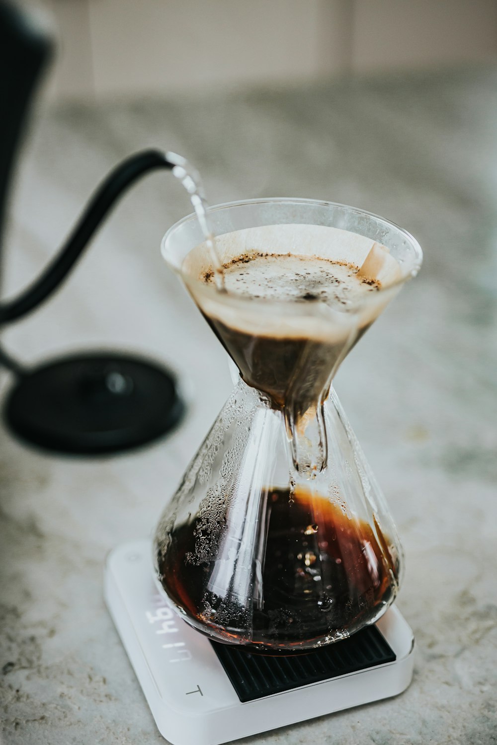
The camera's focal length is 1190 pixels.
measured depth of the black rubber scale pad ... 61.7 centimeters
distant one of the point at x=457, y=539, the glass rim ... the point at x=457, y=539
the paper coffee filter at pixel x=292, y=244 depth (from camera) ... 62.8 centimeters
